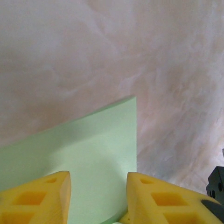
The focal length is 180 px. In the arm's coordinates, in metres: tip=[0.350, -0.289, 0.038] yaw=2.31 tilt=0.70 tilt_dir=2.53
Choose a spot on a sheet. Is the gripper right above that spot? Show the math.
Sheet: at (91, 144)
Going straight down, the gripper lands at: (76, 162)
Offset right in the picture: about 0.011 m
Offset up in the picture: about 0.009 m
Picture right, in the arm's axes = (cos(yaw), sin(yaw)) = (cos(2.31), sin(2.31)) = (-0.674, 0.739)
Picture up, in the arm's axes = (-sin(yaw), cos(yaw)) = (-0.739, -0.674)
Move = offset right * picture right + offset up * picture up = 0.011 * (-0.674, 0.739) + 0.009 * (-0.739, -0.674) = (-0.014, 0.002) m
Goal = tip + move = (0.350, -0.289) + (-0.014, 0.002) = (0.336, -0.287) m
Length of the move = sqrt((-0.014)^2 + 0.002^2) = 0.014 m
Lined up (within 0.02 m)? 0.014 < 0.02, so yes
